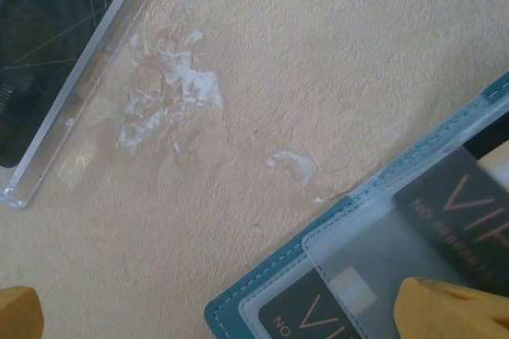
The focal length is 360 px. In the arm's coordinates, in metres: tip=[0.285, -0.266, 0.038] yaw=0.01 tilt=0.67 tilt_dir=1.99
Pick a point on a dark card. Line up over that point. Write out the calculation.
Dark card: at (304, 321)
Where the gripper would land: (233, 285)
Gap right in the image ~ 0.022 m
Gap up in the image ~ -0.008 m
Image right, in the arm's axes = (cos(yaw), sin(yaw)) = (cos(0.01), sin(0.01)) = (1.000, 0.010)
Image up, in the arm's axes = (-sin(yaw), cos(yaw)) = (-0.010, 1.000)
Move = gap right * image right + gap up * image up = 0.022 * (1.000, 0.010) + (-0.008) * (-0.010, 1.000) = (0.022, -0.008) m
New position = tip + move = (0.285, -0.266) + (0.022, -0.008) = (0.307, -0.274) m
Distance to move = sqrt(0.022**2 + (-0.008)**2) = 0.023 m
Already lined up (within 0.02 m)? 0.023 >= 0.02, so no
